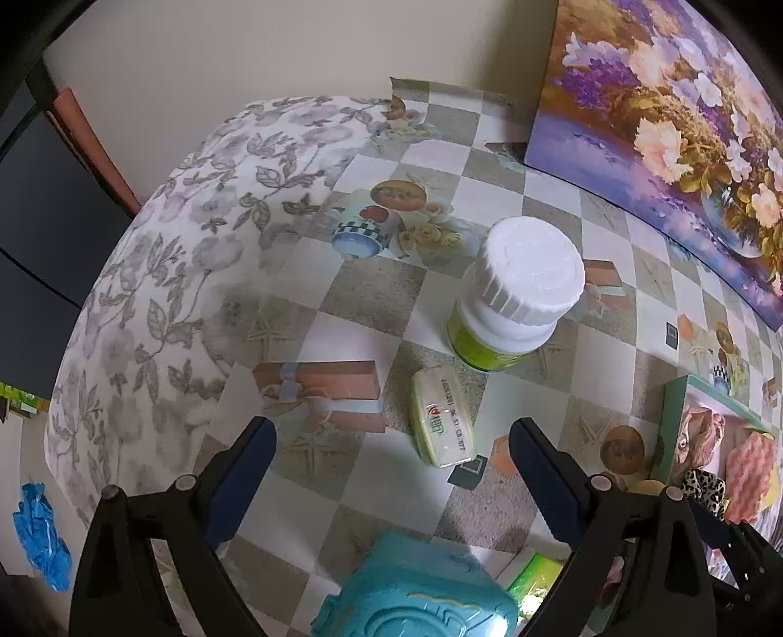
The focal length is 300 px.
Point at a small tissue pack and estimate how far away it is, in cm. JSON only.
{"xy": [443, 417], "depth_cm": 13.2}
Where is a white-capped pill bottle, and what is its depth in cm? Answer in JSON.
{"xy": [509, 299], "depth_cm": 11.2}
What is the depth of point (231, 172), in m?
0.298
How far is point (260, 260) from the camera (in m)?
0.243
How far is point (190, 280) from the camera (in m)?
0.243
